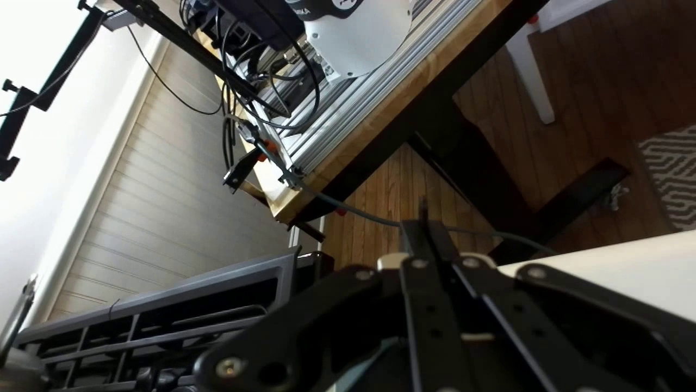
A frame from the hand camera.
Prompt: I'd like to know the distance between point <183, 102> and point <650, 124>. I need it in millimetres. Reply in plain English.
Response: About 1386 millimeters, straight-line.

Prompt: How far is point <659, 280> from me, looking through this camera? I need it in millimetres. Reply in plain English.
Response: I'd estimate 242 millimeters.

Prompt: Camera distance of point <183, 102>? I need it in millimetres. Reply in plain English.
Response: 1173 millimeters from the camera.

